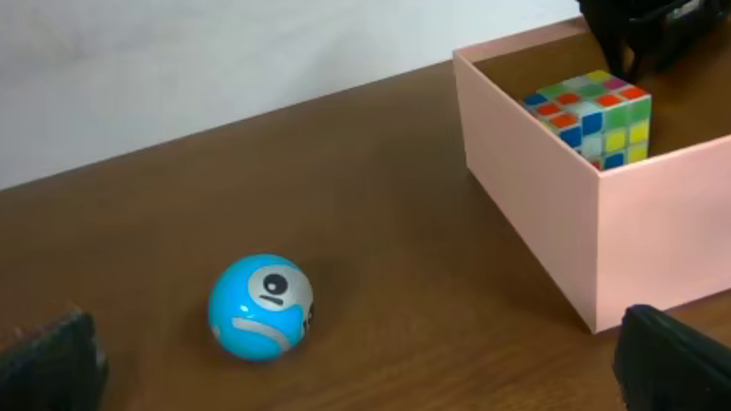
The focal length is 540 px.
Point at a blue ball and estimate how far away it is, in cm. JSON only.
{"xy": [260, 295], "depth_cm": 28.5}
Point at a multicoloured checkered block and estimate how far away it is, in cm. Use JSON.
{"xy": [593, 108], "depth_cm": 36.7}
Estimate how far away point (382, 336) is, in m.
0.313
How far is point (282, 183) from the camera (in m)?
0.481
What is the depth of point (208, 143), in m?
0.582
